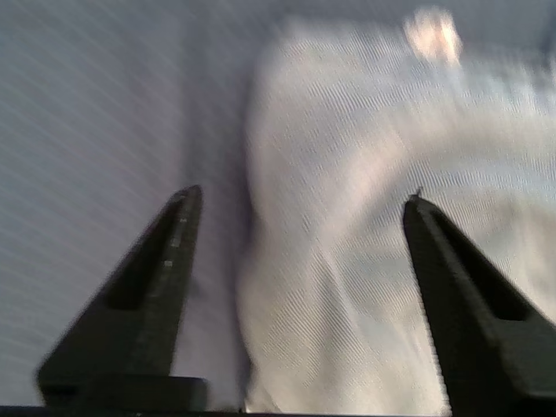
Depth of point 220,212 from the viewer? Close to 196 millimetres.
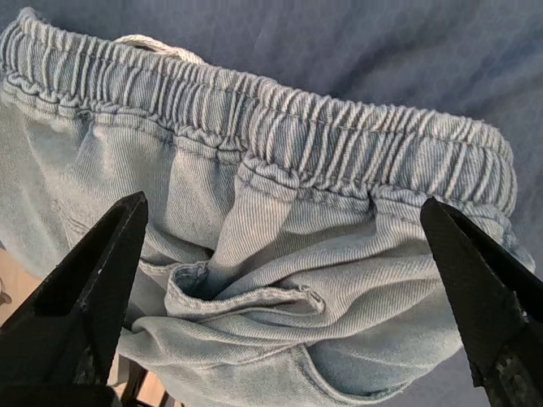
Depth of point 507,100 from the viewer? Close to 189 millimetres.
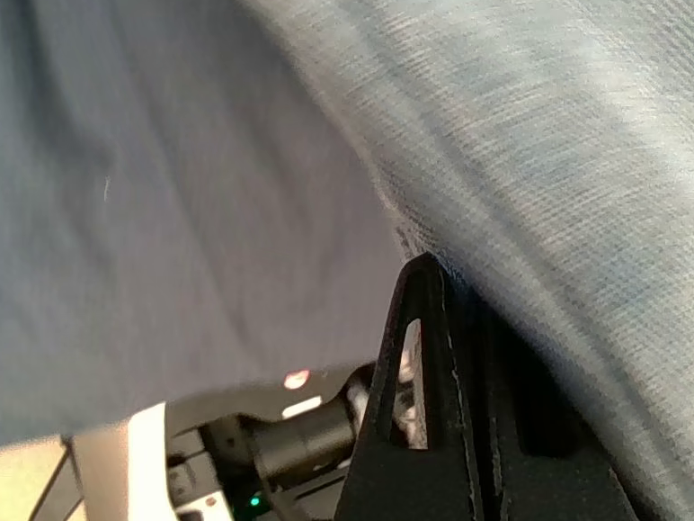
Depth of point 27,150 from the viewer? Close to 162 millimetres.
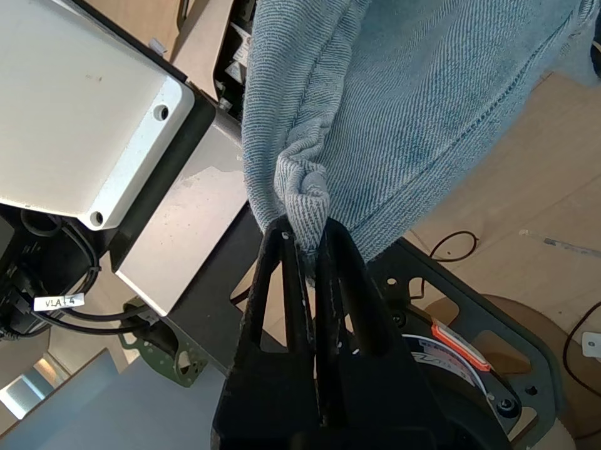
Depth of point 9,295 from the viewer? Close to 311 millimetres.
